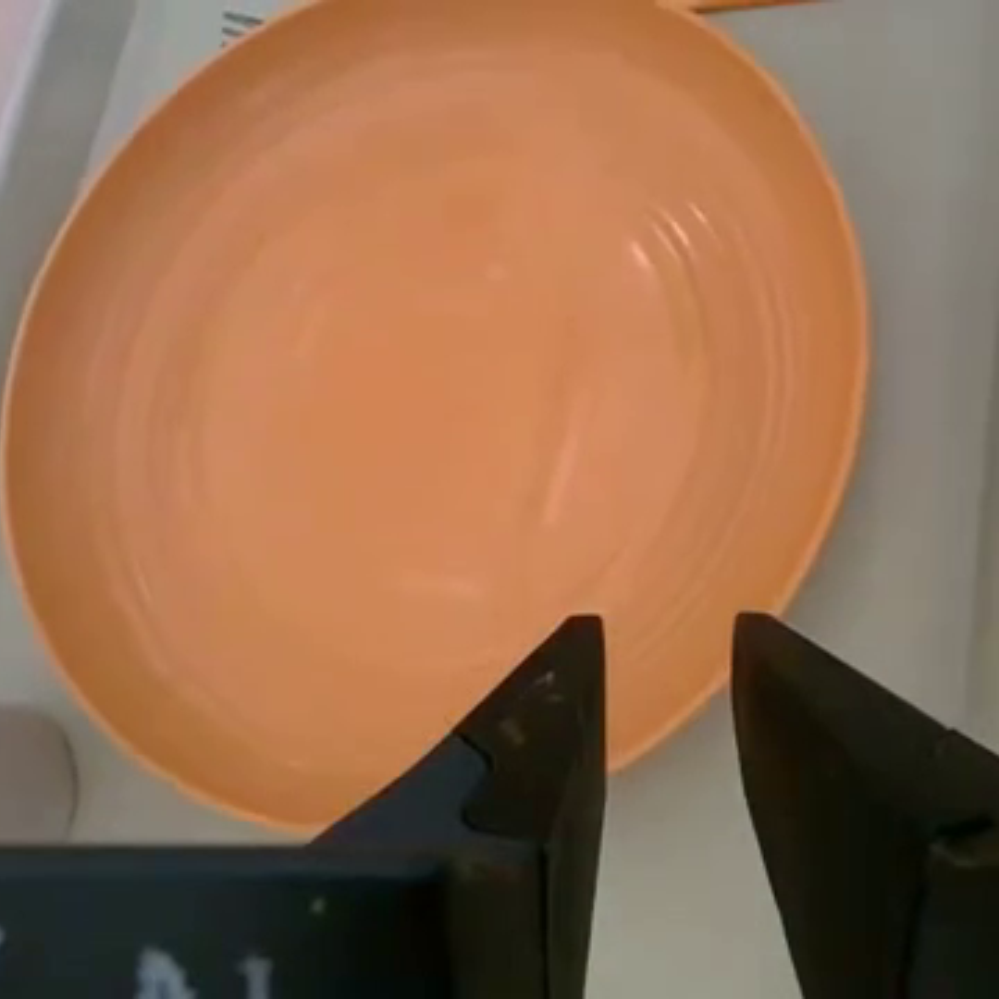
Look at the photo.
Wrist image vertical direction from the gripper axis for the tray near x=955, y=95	Up
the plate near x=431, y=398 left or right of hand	Left
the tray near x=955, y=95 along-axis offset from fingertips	18.7 centimetres
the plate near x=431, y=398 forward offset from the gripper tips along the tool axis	17.2 centimetres
